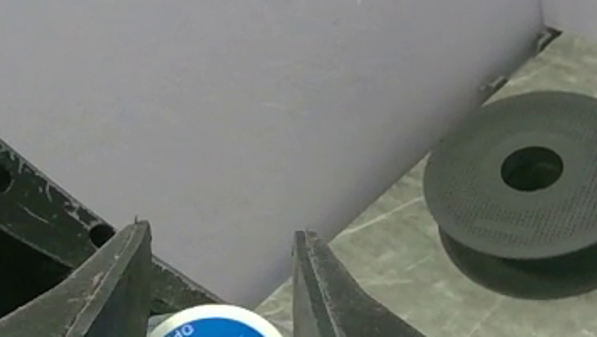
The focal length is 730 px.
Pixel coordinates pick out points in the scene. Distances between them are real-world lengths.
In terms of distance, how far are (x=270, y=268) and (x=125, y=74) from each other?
290 millimetres

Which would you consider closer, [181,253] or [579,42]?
[181,253]

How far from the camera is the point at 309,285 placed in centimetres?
11.3

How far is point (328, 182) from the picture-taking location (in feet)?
2.609

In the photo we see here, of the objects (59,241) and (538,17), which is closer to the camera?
(59,241)

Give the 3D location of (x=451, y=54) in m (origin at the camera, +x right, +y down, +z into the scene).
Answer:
(0.169, -0.128, 0.830)

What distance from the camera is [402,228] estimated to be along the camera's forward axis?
2.547 ft

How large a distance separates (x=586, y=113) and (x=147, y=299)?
25.11 inches

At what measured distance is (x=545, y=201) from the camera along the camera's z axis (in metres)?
0.653

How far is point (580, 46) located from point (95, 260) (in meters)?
0.836

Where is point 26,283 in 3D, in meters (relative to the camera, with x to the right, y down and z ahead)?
(-0.074, 0.031, 0.195)

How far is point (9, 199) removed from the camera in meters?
0.183

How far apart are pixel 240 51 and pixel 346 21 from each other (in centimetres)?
12.2

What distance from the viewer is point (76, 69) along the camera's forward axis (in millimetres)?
585

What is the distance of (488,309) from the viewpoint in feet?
2.229

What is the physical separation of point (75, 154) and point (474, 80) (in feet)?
1.573

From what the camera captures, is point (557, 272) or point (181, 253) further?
point (181, 253)

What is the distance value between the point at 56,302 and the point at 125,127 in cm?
54.6

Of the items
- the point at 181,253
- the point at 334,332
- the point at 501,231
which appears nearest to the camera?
the point at 334,332

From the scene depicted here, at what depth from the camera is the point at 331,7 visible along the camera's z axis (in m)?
0.709

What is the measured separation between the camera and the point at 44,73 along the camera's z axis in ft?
1.874

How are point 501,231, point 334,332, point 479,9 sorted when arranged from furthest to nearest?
point 479,9 > point 501,231 > point 334,332

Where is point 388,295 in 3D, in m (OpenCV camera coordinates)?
(0.087, 0.124, 0.728)
